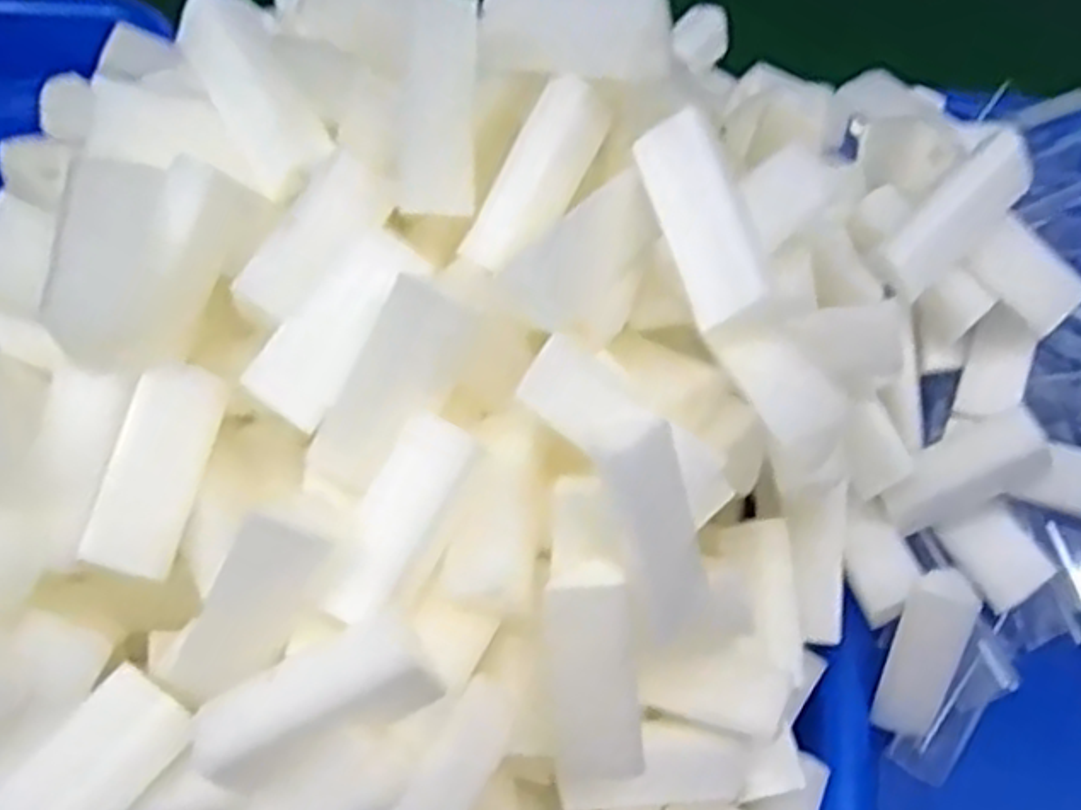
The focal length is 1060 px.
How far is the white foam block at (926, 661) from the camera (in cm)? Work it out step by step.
Opposite edges: (956, 569), (891, 733)
Actual size ≈ 4.8 cm
Apparent size = √((956 − 891)² + (733 − 569)²) = 176 px
Depth = focal length × actual size / apparent size = 1060 × 4.8 / 176 = 28.9 cm
